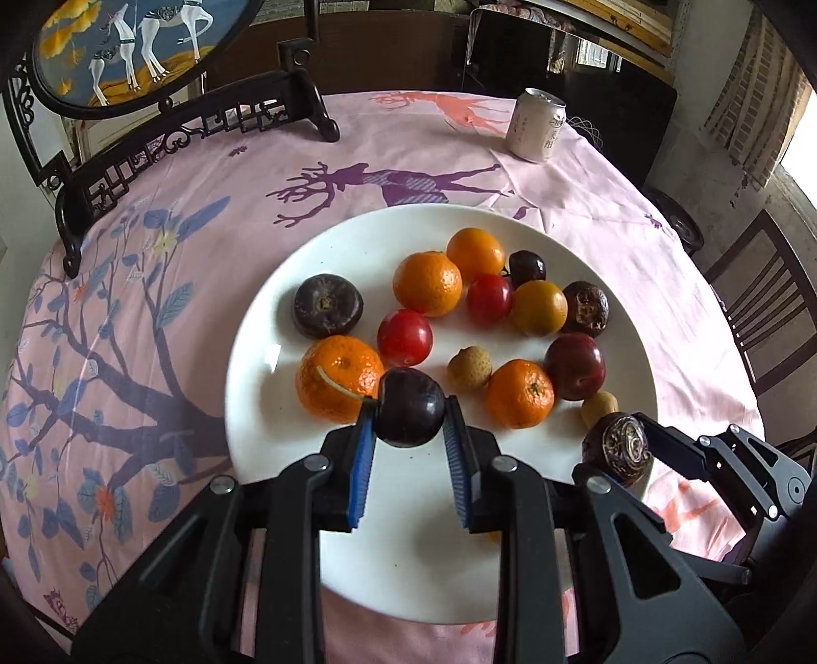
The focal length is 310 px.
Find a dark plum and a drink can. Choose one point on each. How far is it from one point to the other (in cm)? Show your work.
Dark plum: pixel (412, 400), depth: about 10.6 cm
Drink can: pixel (537, 120), depth: about 28.9 cm
Difference in the image plane: about 30.3 cm
Depth difference = 28.9 - 10.6 = 18.3 cm
Total distance = sqrt(difference in the image plane^2 + depth difference^2) = sqrt(30.3^2 + 18.3^2) = 35.4 cm
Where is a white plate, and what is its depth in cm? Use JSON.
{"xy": [409, 563], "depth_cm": 12.1}
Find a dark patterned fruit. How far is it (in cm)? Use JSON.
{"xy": [588, 307], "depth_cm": 18.4}
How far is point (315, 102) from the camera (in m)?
0.302
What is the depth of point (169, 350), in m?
0.175
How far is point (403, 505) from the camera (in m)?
0.142
